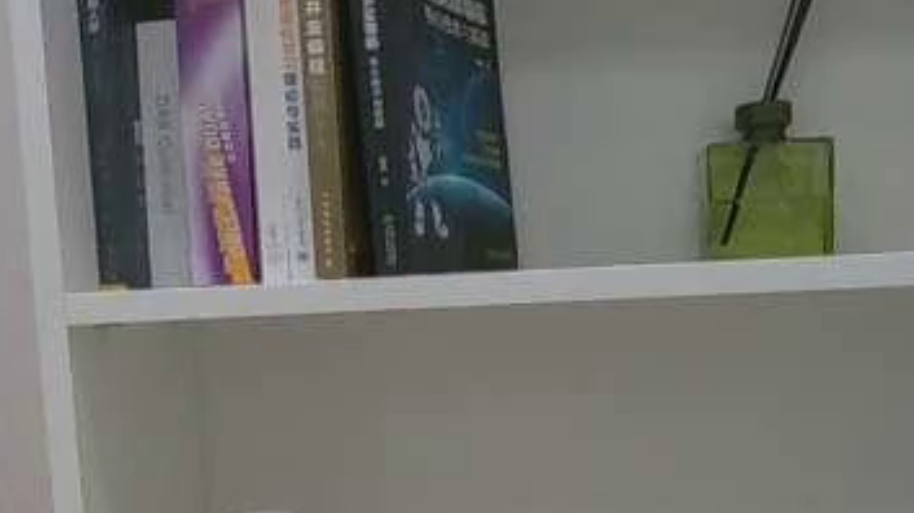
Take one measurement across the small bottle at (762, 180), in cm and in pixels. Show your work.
Real size ~ 9.1 cm
Endpoints: (705, 180), (832, 180)
Apparent size = 832 - 705 = 127 px
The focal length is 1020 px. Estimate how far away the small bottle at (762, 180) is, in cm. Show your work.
Depth = focal length * real size / apparent size = 1020 * 9.1 / 127 = 73.1 cm
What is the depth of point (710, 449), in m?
0.806
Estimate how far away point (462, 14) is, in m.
0.721
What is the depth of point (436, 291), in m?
0.490
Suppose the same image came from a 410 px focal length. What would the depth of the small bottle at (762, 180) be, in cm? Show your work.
Depth = focal length * real size / apparent size = 410 * 9.1 / 127 = 29.4 cm
